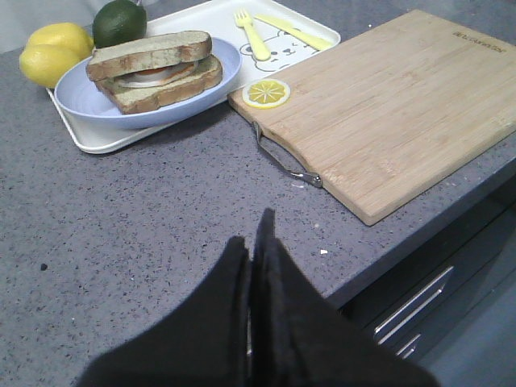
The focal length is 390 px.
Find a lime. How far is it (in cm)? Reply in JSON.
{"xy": [119, 20], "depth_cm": 56.4}
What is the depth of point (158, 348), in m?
0.06
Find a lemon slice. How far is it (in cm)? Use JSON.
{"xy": [268, 92], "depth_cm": 46.4}
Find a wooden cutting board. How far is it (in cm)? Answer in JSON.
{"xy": [386, 106], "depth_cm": 43.1}
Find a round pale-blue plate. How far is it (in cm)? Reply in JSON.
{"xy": [89, 101], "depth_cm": 50.0}
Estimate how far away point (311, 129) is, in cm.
41.4
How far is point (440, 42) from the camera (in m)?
0.51
